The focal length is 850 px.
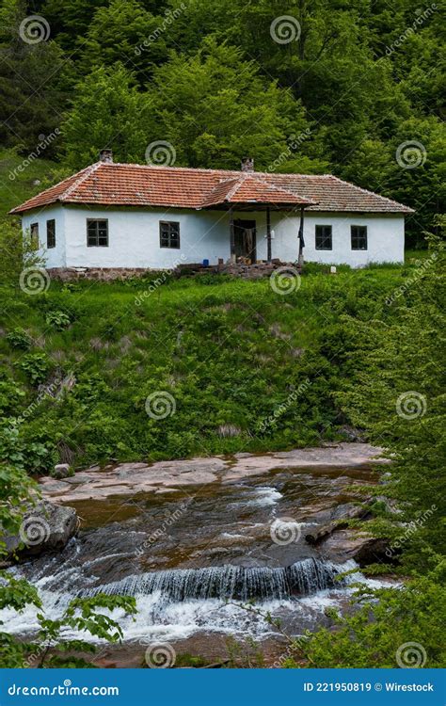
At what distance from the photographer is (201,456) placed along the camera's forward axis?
2148 cm

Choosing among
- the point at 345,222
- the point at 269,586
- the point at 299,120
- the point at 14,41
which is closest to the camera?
the point at 269,586

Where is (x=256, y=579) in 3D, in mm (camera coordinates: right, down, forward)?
(483, 3273, 12320)

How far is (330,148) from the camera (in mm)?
46562

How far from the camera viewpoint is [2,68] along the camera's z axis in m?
51.0

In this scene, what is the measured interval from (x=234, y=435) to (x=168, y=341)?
4.04m

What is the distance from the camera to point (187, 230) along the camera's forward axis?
32.0 metres

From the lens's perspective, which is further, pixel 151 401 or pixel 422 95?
pixel 422 95

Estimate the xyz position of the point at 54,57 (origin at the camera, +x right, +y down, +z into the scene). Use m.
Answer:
(-10.49, -18.33, 52.94)

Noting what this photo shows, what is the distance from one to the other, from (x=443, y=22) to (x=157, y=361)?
42.6 metres

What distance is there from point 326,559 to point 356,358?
39.3 feet

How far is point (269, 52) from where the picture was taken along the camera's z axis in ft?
165

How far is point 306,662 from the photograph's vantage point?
9.02 meters

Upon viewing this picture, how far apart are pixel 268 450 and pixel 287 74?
112 feet

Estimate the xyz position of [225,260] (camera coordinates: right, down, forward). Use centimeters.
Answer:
(9, -354, 3250)

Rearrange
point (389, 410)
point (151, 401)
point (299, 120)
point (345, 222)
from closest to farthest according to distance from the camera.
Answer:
point (389, 410)
point (151, 401)
point (345, 222)
point (299, 120)

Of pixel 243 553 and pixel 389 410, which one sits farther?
pixel 243 553

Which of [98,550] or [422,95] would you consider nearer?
[98,550]

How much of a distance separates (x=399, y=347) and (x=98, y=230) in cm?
2164

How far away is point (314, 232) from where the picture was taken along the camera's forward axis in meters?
33.4

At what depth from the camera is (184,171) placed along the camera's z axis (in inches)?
1340

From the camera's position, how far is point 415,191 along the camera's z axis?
130ft

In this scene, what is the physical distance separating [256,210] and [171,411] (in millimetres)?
12075
